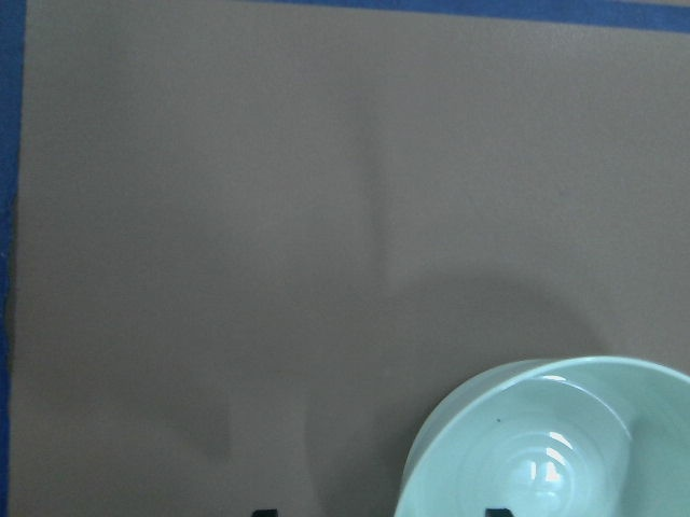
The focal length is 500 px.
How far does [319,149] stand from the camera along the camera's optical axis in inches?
7.12

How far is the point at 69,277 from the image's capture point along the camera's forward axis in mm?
179

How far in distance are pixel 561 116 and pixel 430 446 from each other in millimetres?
125

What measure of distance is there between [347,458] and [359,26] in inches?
6.19

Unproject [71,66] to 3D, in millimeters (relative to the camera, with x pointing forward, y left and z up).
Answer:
(177, 97, 69)

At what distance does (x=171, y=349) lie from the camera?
18.2 cm

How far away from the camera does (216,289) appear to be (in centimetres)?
18.1

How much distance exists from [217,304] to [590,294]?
0.451 feet

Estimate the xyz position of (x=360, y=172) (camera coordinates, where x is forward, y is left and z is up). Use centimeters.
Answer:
(18.2, -0.5, 3.2)

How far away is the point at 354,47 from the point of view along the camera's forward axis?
180mm

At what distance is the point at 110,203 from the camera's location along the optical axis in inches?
7.04

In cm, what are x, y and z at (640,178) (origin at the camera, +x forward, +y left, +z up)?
(18.5, -10.9, 3.1)

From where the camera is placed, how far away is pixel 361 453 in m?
0.18

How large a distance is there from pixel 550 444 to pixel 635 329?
5.4 cm

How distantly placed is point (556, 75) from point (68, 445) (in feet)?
0.73

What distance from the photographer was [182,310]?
0.18m

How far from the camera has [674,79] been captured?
0.18m

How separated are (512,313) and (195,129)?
5.24 inches
